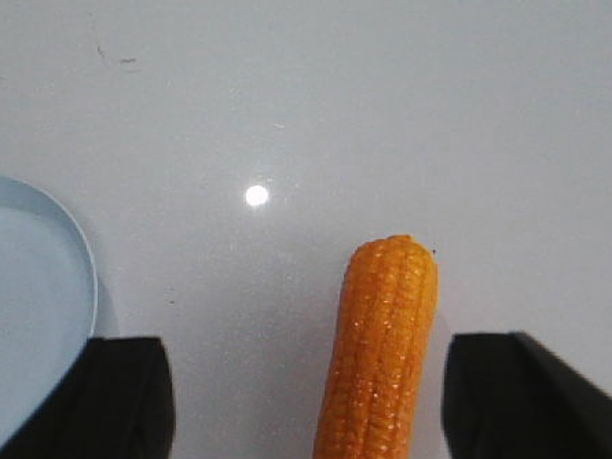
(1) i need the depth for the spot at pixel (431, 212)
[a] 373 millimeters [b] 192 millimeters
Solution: [a] 373 millimeters
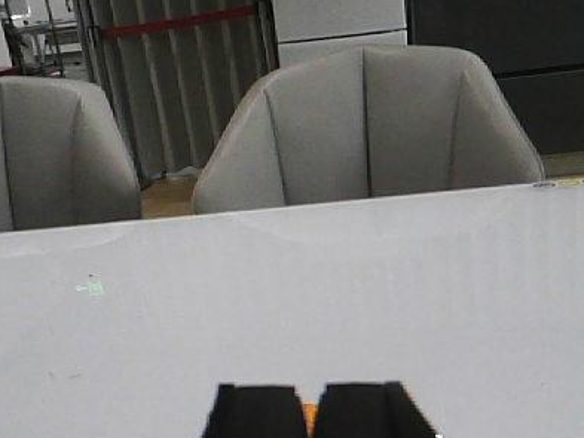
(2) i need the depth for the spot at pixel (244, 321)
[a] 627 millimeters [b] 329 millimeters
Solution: [a] 627 millimeters
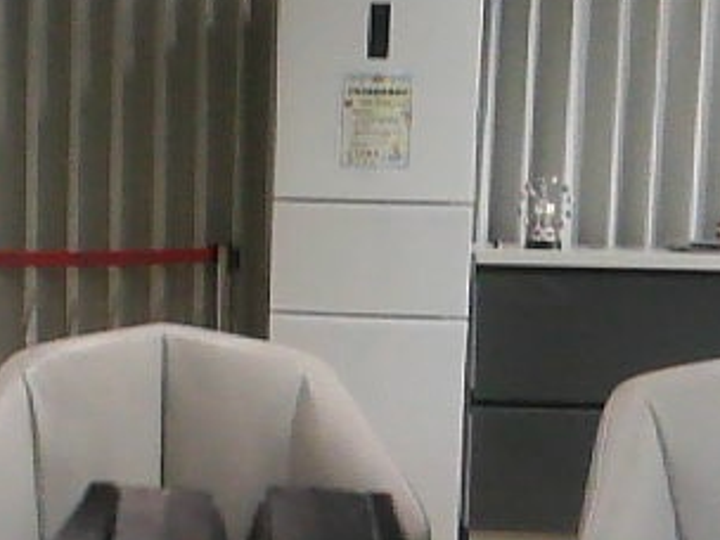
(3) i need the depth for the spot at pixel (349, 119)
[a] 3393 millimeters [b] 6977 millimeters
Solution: [a] 3393 millimeters
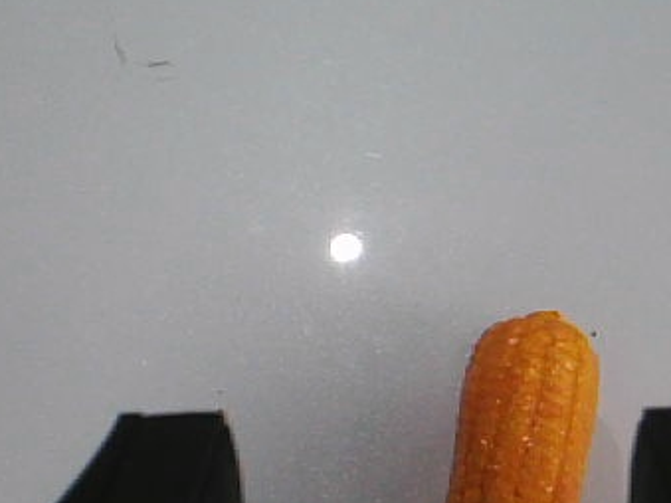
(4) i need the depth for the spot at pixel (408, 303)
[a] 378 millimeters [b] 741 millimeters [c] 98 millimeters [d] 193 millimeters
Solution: [a] 378 millimeters
